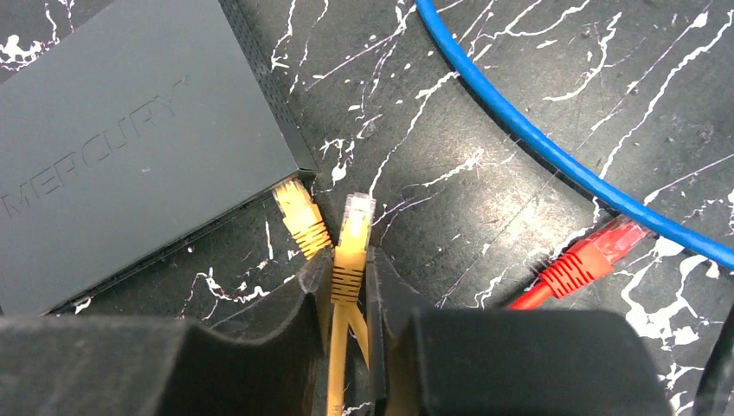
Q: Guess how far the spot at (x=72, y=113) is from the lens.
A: Around 0.158 m.
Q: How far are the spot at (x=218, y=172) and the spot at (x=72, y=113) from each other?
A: It comes to 0.074 m.
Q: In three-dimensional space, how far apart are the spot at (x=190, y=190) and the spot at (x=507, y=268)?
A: That's roughly 0.131 m.
